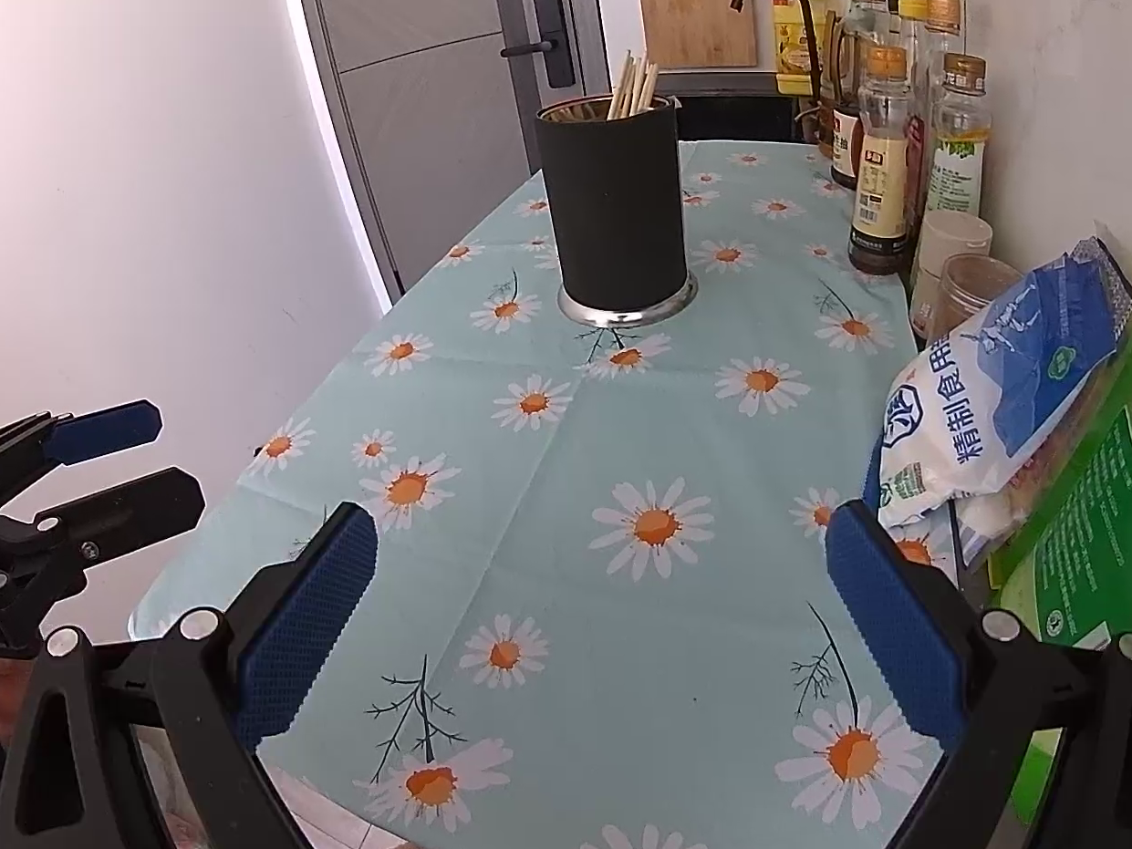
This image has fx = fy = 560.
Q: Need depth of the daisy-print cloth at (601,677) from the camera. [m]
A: 0.222
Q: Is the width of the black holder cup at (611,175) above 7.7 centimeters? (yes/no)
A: Yes.
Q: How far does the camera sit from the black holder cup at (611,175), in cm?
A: 37.7
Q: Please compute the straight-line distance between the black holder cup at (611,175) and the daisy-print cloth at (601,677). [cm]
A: 31.1
